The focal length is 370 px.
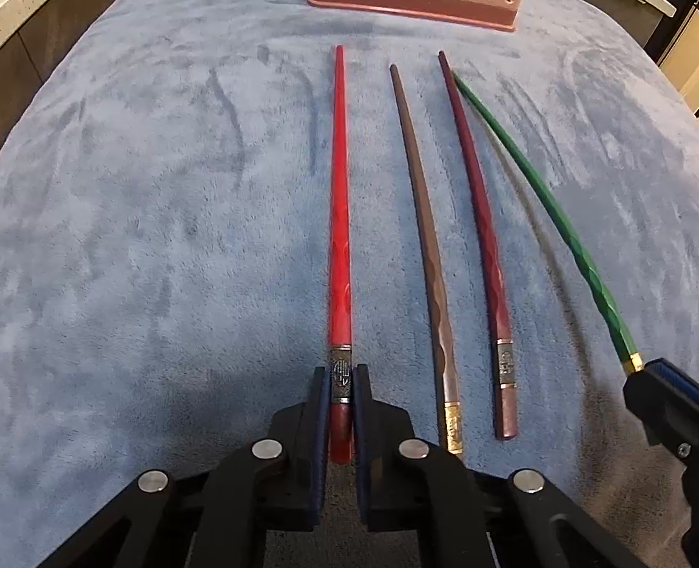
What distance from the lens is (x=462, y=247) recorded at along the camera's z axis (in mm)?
162

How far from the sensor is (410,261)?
0.157 metres

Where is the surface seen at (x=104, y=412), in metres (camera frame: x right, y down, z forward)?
(-0.098, 0.052, 0.120)

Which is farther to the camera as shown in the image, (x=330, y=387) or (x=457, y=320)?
(x=457, y=320)

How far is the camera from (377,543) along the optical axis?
0.366 feet

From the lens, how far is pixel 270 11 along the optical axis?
23.6 centimetres

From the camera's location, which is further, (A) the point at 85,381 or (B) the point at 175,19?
(B) the point at 175,19

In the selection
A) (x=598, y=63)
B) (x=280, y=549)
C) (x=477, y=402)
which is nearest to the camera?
(x=280, y=549)

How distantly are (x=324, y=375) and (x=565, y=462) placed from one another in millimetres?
111

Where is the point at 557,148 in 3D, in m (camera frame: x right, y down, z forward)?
(0.131, -0.084, 0.196)

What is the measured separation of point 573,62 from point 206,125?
0.313 m

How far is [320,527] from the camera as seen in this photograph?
113 mm

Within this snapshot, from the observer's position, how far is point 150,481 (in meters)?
0.064

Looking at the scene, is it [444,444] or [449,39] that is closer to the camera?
[444,444]

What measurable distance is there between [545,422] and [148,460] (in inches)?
6.28

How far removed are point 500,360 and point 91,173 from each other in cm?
22.3

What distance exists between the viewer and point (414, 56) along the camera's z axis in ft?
0.718

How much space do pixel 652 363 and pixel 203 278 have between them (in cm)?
19.0

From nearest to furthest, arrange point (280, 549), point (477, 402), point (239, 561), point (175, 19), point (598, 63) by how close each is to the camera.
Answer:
1. point (239, 561)
2. point (280, 549)
3. point (477, 402)
4. point (175, 19)
5. point (598, 63)

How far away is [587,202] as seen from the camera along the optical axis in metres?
0.182

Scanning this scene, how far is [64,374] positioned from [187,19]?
280 millimetres

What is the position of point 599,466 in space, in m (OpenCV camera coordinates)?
(0.113, 0.082, 0.125)

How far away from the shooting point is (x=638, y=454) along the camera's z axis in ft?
0.416
